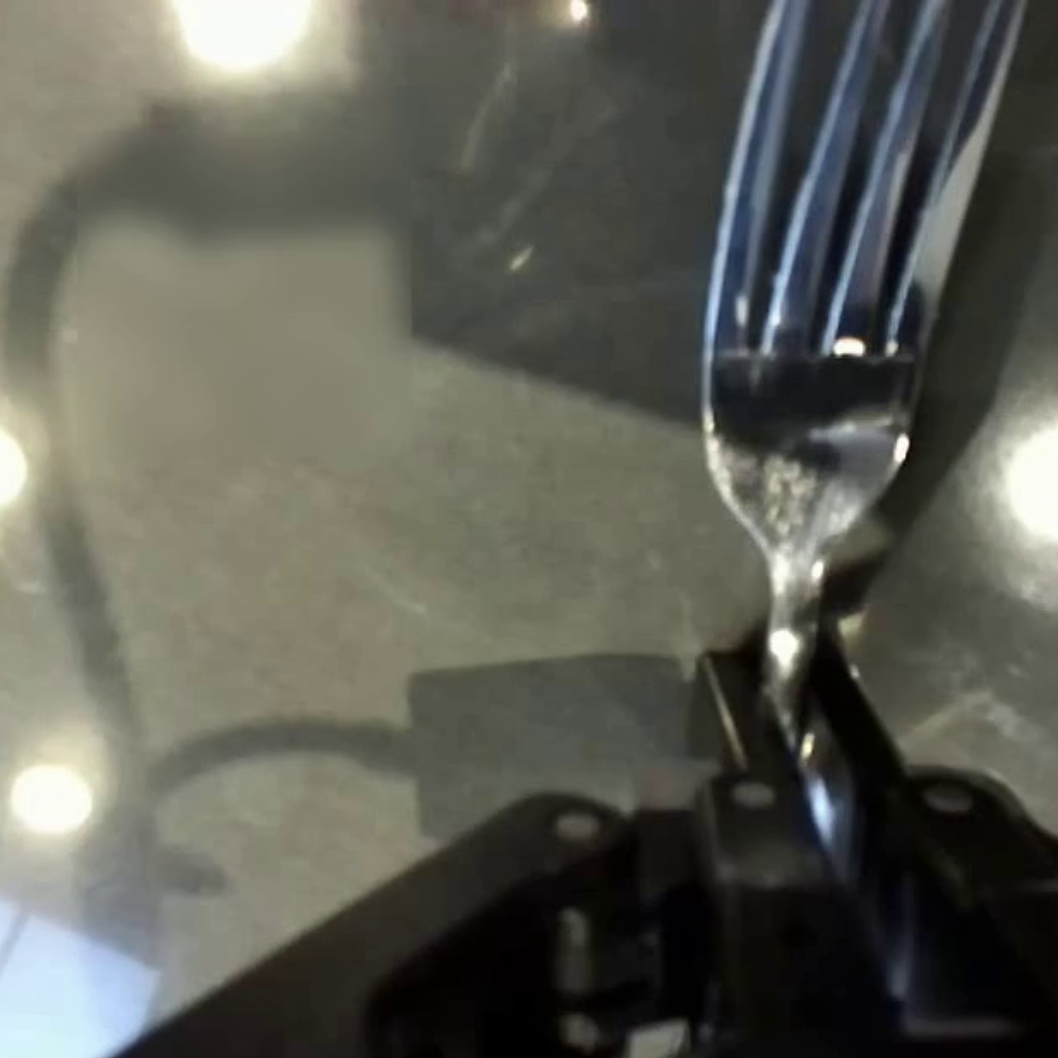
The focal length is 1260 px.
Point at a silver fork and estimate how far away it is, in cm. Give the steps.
Location: (820, 319)
Edge pixels: (706, 322), (917, 378)
Size in pixels = sqrt((917 - 706)**2 + (378 - 322)**2) = 218 px
Real size ~ 2.6 cm
Depth = focal length * real size / size in pixels = 1260 * 2.6 / 218 = 15.0 cm
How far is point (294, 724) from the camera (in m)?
0.179
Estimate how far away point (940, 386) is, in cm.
15.3
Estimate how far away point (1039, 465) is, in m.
0.158
